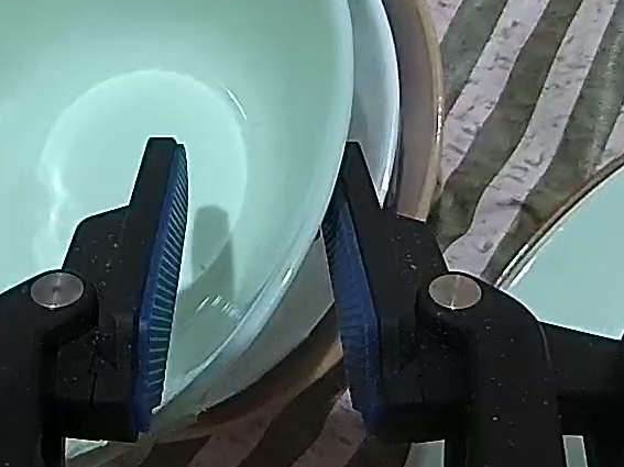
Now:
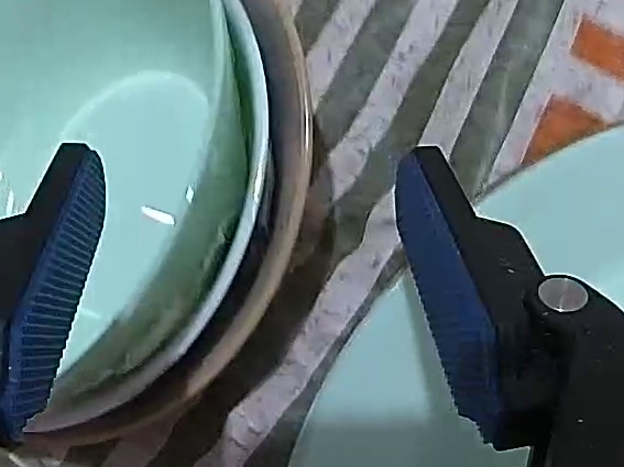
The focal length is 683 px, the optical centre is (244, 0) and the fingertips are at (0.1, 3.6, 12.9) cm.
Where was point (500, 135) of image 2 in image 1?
[610, 117]
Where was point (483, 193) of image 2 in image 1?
[596, 176]
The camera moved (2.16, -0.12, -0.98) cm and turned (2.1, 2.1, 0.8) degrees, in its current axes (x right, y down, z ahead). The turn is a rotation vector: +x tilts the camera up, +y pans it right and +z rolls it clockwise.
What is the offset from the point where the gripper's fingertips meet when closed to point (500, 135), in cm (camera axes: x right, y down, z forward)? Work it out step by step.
Match in image 1: (610, 117)
Lens distortion: too large to triangulate
Depth by eye ≈ 16.7 cm
Right of the camera ≈ 6.7 cm
Down from the camera ≈ 3.5 cm
Offset = (right, down, depth) - fingertips = (6.7, 3.5, 16.7) - (0.1, 3.6, 12.9) = (6.6, -0.1, 3.8) cm
If I closed now, would that point be between the fingertips? no
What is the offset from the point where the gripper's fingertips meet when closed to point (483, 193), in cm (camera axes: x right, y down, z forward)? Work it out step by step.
Match in image 1: (596, 176)
Lens distortion: too large to triangulate
Depth by eye ≈ 15.9 cm
Right of the camera ≈ 6.0 cm
Down from the camera ≈ 4.9 cm
Offset = (right, down, depth) - fingertips = (6.0, 4.9, 15.9) - (0.1, 3.6, 12.9) = (5.9, 1.3, 3.0) cm
If I closed now, would that point be between the fingertips? no
